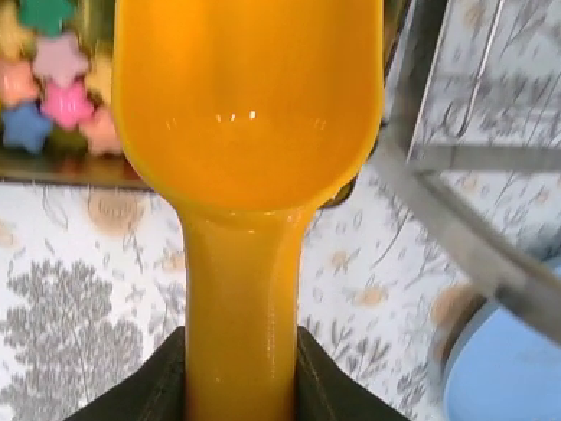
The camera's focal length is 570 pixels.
Verify: width of the blue star candy at x=26, y=127 > 4.1 cm? no
Okay, the scoop at x=248, y=90 versus the blue star candy at x=26, y=127: which one's closer to the camera? scoop
The blue star candy at x=26, y=127 is how far from the scoop at x=248, y=90? Give it in cm. Digits only. 15.8
